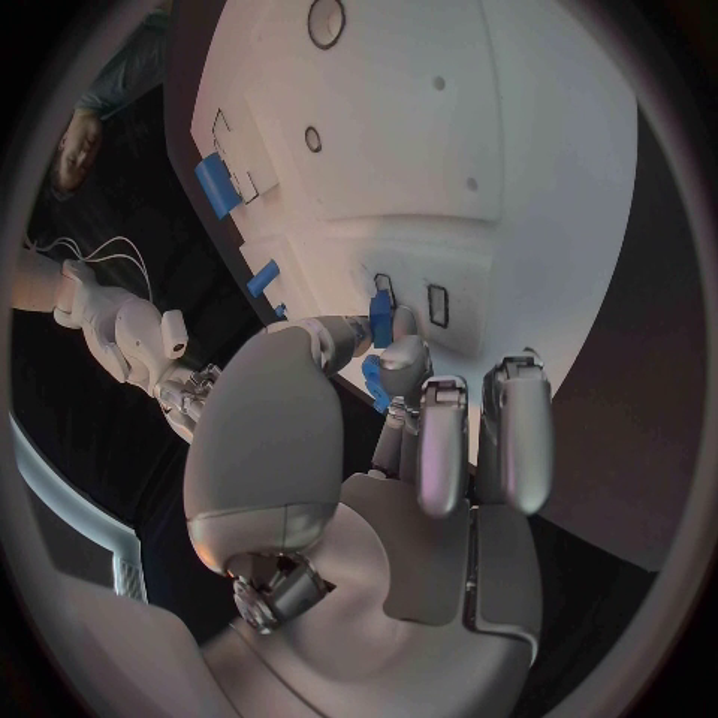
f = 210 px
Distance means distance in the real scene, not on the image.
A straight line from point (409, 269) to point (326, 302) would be 12.0 cm long.
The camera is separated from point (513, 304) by 7.9 cm.
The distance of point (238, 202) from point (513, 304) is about 25.5 cm.
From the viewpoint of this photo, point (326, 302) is 20.9 cm away.
